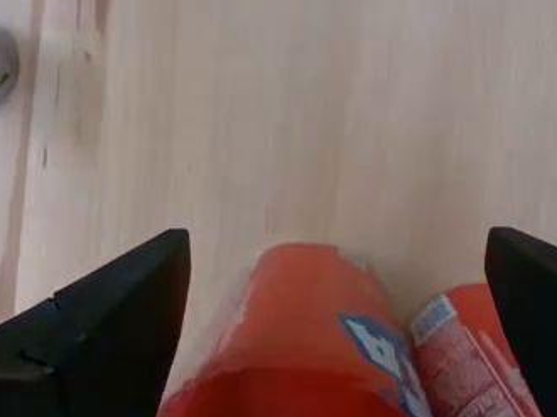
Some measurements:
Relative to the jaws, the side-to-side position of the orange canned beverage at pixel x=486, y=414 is 36 mm right.
